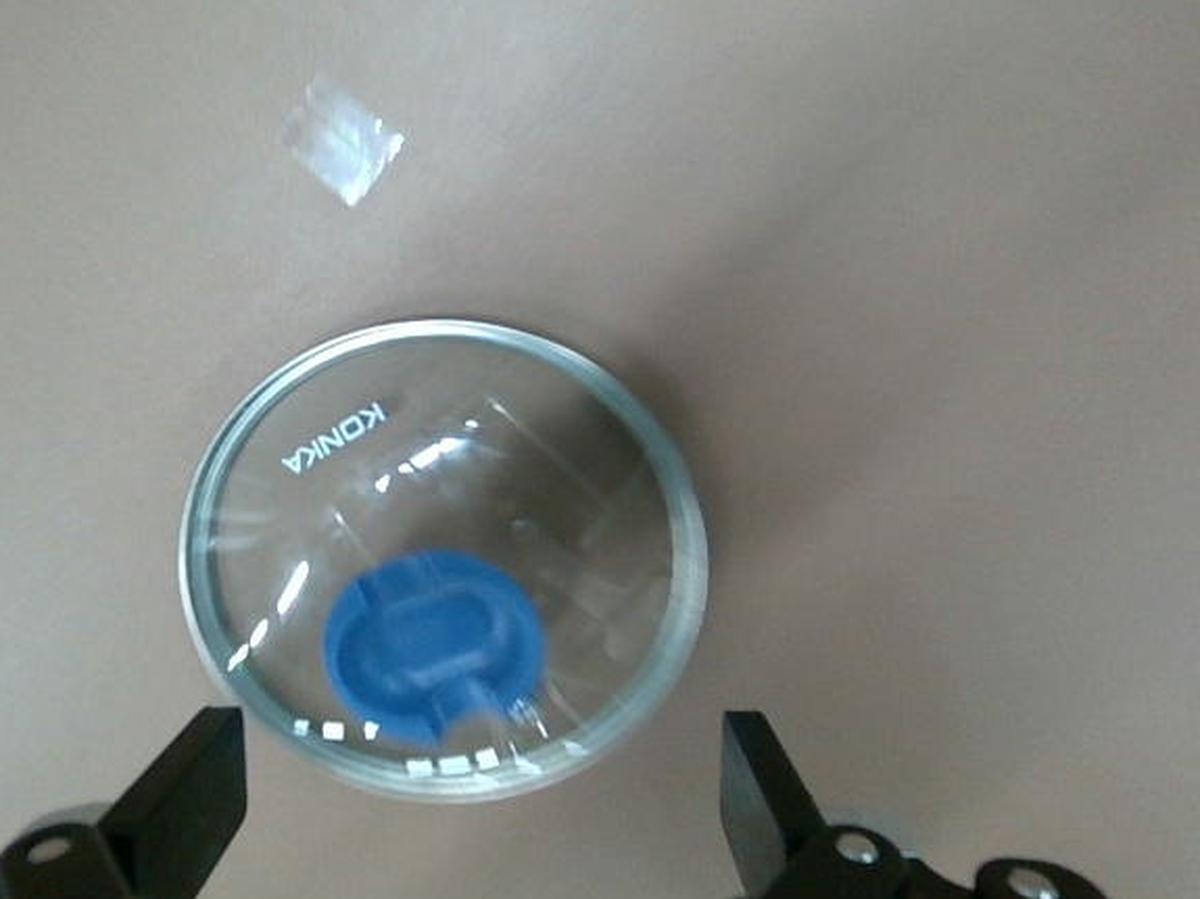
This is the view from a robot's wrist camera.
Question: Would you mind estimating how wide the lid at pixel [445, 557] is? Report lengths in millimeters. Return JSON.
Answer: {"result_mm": 174}

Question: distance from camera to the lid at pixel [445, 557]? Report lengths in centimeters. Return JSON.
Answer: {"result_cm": 21.6}

